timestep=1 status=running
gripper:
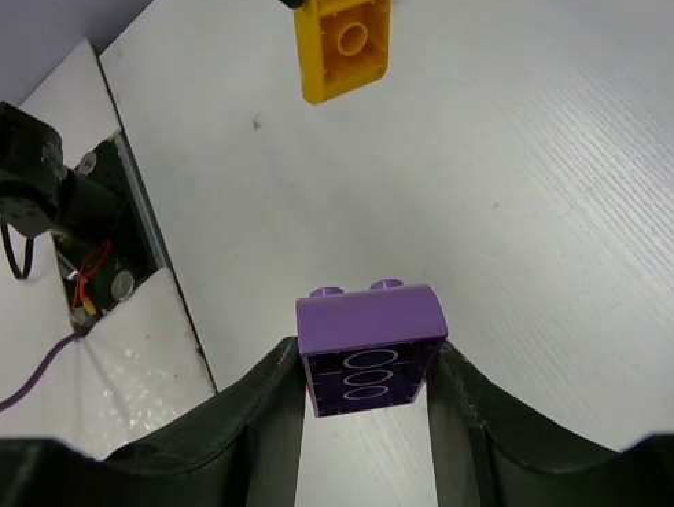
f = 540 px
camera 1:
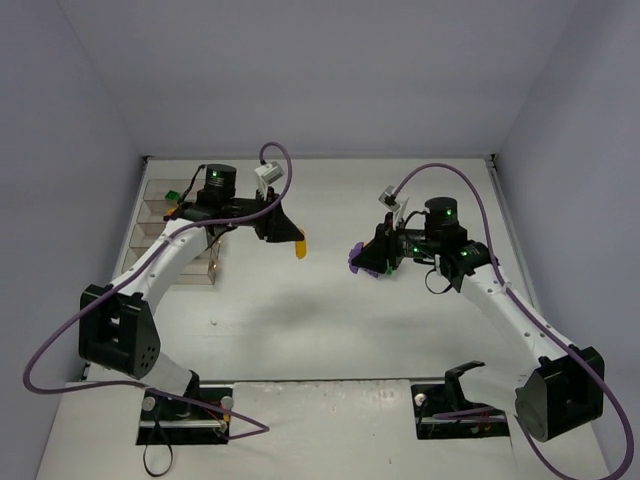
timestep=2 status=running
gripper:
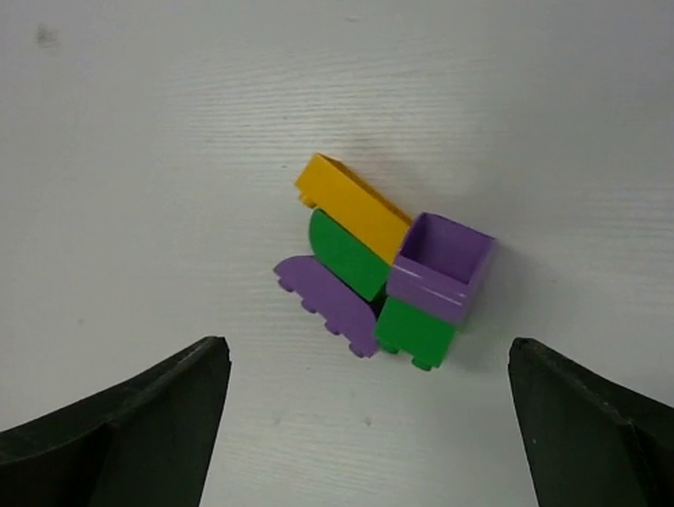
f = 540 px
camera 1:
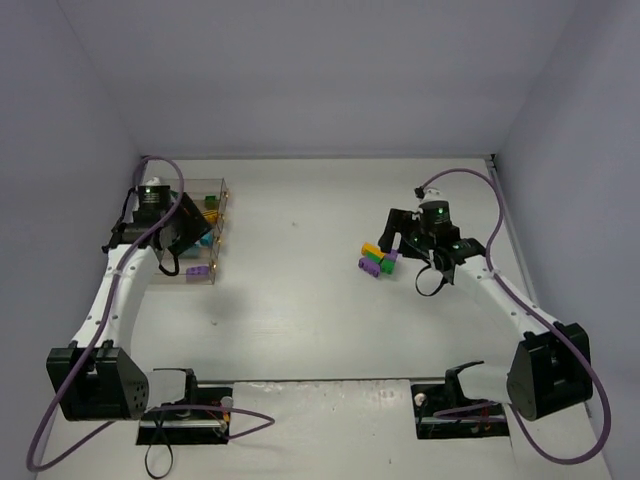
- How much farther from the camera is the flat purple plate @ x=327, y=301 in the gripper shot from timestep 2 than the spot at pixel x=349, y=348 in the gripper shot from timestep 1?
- 12.3 centimeters
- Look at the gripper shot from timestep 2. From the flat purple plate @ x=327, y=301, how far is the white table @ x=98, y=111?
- 19.5 centimeters
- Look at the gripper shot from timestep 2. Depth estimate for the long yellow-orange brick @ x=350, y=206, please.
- 24.4 centimeters
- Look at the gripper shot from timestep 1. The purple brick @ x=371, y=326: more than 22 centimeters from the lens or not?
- no
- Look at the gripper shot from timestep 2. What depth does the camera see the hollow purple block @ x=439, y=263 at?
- 20.4 centimeters
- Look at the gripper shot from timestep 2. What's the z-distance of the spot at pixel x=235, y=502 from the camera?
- 30.7 centimeters
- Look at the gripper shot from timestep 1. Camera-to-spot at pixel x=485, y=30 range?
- 41.9 centimeters
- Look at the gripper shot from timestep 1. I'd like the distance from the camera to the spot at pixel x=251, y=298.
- 45.0 centimeters
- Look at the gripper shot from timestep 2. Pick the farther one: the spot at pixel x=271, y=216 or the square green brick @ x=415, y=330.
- the spot at pixel x=271, y=216
